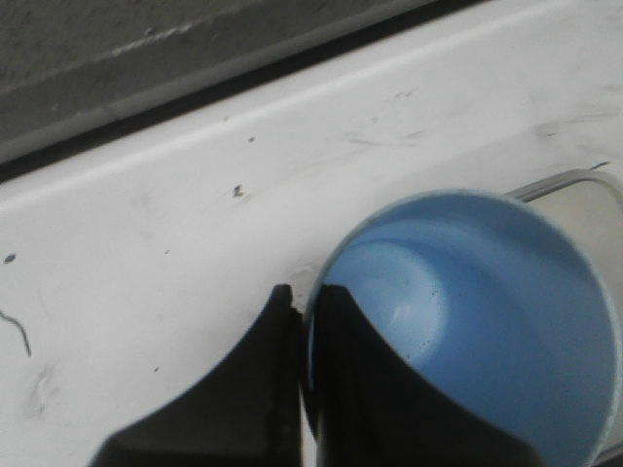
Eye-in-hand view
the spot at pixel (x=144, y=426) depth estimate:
6 centimeters
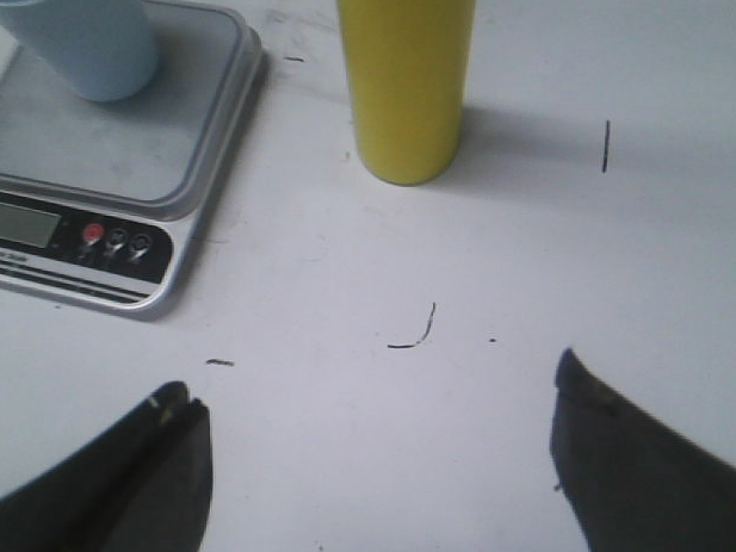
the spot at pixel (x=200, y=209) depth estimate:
34 centimeters
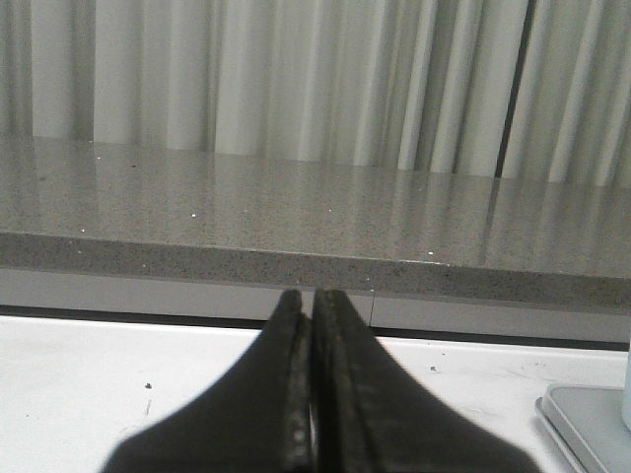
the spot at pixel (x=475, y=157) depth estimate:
103 centimeters
